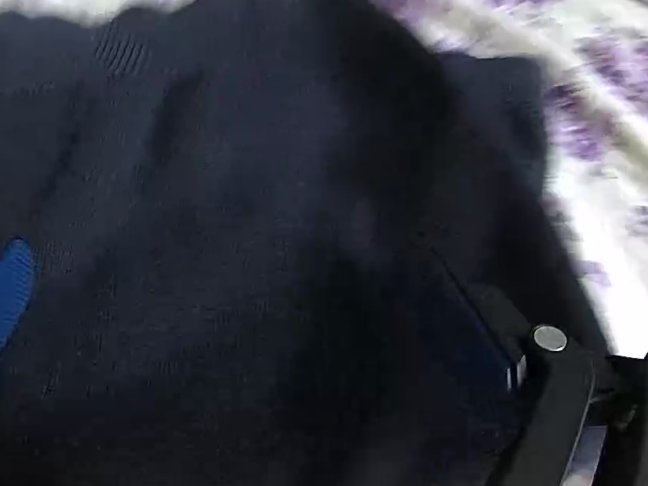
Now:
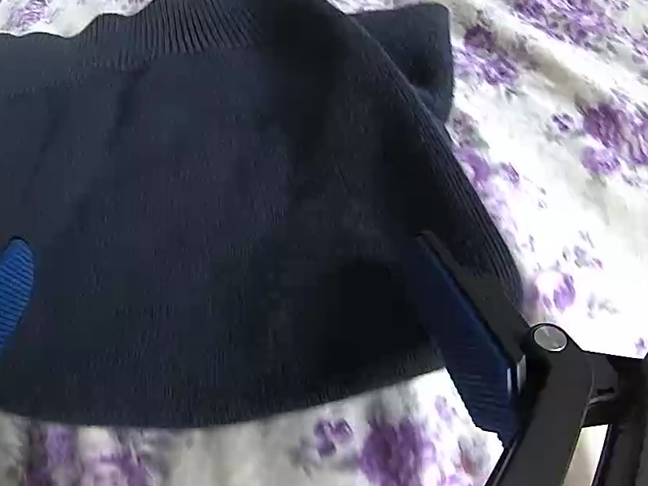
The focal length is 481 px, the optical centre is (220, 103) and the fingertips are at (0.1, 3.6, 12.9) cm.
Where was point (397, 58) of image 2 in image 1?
[482, 111]
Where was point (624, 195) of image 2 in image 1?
out of view
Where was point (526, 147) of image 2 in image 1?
[613, 242]
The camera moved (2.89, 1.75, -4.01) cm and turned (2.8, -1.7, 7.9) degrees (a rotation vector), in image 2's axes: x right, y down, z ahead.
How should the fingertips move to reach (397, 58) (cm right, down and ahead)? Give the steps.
In image 1: (482, 111)
Lens distortion: too large to triangulate
Depth ≈ 18.4 cm
Right of the camera ≈ 7.1 cm
Down from the camera ≈ -1.8 cm
Offset = (right, down, depth) - fingertips = (7.1, -1.8, 18.4) - (0.1, 3.6, 12.9) = (7.0, -5.4, 5.5) cm
Between the fingers? no
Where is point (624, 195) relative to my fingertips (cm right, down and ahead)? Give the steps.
In image 1: out of view, so can't triangulate
Depth ≈ 12.1 cm
Right of the camera ≈ 14.0 cm
Down from the camera ≈ 3.2 cm
Offset = (right, down, depth) - fingertips = (14.0, 3.2, 12.1) - (0.1, 3.6, 12.9) = (13.9, -0.4, -0.8) cm
Between the fingers? no
